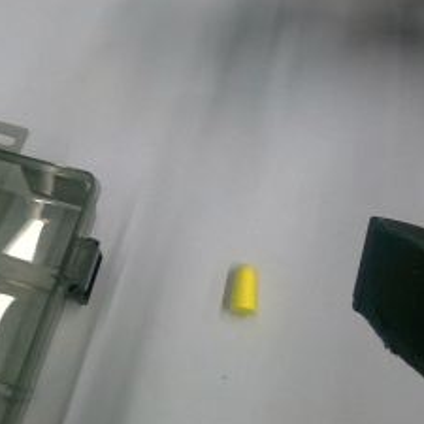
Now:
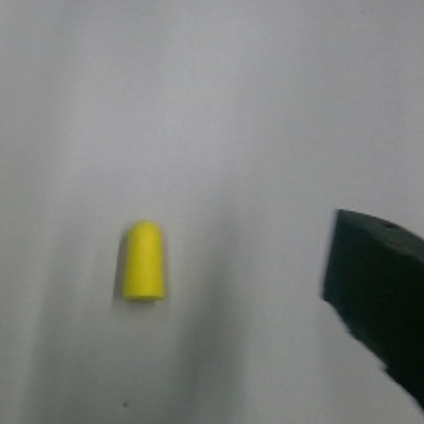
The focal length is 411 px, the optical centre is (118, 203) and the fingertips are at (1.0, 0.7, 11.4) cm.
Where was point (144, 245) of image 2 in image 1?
[245, 275]
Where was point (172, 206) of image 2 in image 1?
[262, 255]
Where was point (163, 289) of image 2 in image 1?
[255, 305]
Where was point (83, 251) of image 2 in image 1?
[203, 277]
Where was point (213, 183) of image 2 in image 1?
[290, 244]
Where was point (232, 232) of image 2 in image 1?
[299, 275]
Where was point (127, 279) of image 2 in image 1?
[232, 297]
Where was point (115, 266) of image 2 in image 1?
[223, 289]
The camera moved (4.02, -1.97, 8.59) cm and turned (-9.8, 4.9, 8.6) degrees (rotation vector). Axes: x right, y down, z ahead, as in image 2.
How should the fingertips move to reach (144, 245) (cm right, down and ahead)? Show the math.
Match in image 1: (245, 275)
Lens distortion: small
Corrected for the turn = (245, 275) rotated by (9.8, -4.9, -8.6) degrees = (210, 187)
Shift in x = 210 - 144 = 66 px
Pixels from centre = 210 - 118 = 92 px
Depth = (focal length × move right - pixels from centre × move ahead) / shift = (411 × 4.02 - 92 × 8.59) / 66 = (1652.22 - 790.28) / 66 = 861.94 / 66 = 13.1 cm
Right of the camera = (x - centre x) × depth / focal length = (144 - 118) × 13.1 / 411 = 0.8 cm
Down from the camera = (y - centre y) × depth / focal length = (245 - 203) × 13.1 / 411 = 1.3 cm
Offset = (right, down, depth) - fingertips = (0.8, 1.3, 13.1) - (1.0, 0.7, 11.4) = (-0.2, 0.6, 1.7) cm
Between the fingers? maybe
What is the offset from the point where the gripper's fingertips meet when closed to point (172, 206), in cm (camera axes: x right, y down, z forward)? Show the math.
Match in image 1: (262, 255)
Lens distortion: small
Corrected for the turn = (262, 255) rotated by (9.8, -4.9, -8.6) degrees = (224, 165)
Shift in x = 224 - 172 = 52 px
Pixels from centre = 224 - 118 = 106 px
Depth = (focal length × move right - pixels from centre × move ahead) / shift = (411 × 4.02 - 106 × 8.59) / 52 = (1652.22 - 910.54) / 52 = 741.68 / 52 = 14.3 cm
Right of the camera = (x - centre x) × depth / focal length = (172 - 118) × 14.3 / 411 = 1.9 cm
Down from the camera = (y - centre y) × depth / focal length = (206 - 203) × 14.3 / 411 = 0.1 cm
Offset = (right, down, depth) - fingertips = (1.9, 0.1, 14.3) - (1.0, 0.7, 11.4) = (0.9, -0.6, 2.9) cm
Between the fingers? no
